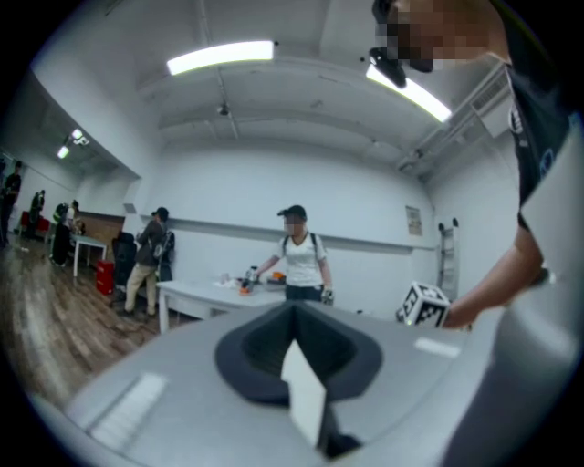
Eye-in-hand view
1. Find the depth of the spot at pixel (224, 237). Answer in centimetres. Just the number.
189.6
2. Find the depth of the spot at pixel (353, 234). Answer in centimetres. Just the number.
197.9
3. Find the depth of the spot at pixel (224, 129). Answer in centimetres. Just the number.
199.7
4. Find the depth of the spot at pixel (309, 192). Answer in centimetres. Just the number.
205.3
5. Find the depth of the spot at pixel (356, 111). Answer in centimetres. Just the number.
169.2
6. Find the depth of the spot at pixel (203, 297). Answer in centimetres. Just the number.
81.4
